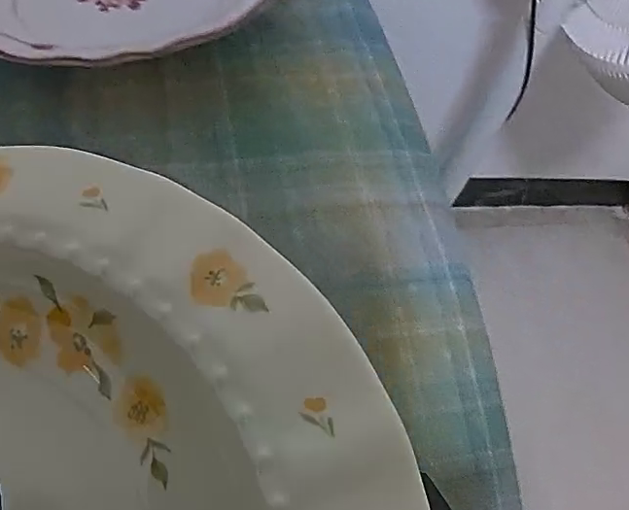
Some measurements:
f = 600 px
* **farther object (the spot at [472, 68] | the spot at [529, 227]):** spot at [529, 227]
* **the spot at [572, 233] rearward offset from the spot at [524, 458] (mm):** 233
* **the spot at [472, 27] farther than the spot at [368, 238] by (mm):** 508
